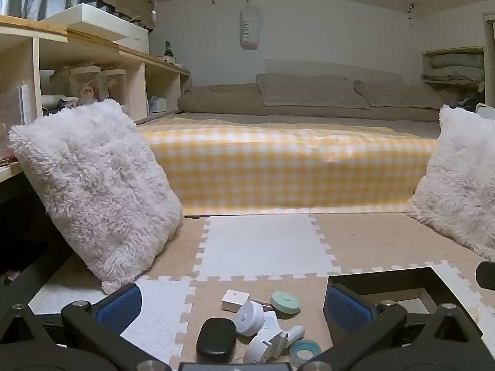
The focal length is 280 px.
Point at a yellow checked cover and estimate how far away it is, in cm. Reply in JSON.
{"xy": [291, 168], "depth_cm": 71.5}
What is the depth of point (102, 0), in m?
0.98
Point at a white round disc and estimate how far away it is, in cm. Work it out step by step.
Location: (250, 318)
Opposite edges: (240, 335), (258, 303)
Span in the image = √((258 - 240)² + (335 - 303)²) = 37 px
True span ≈ 5.3 cm
Distance from the camera = focal length × true span / span in the image = 280 × 5.3 / 37 = 40.1 cm
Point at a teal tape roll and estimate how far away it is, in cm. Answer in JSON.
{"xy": [305, 351], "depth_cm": 35.8}
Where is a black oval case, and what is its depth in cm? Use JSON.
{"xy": [216, 339], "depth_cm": 35.3}
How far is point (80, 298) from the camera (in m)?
0.47
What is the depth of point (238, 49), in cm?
183.7
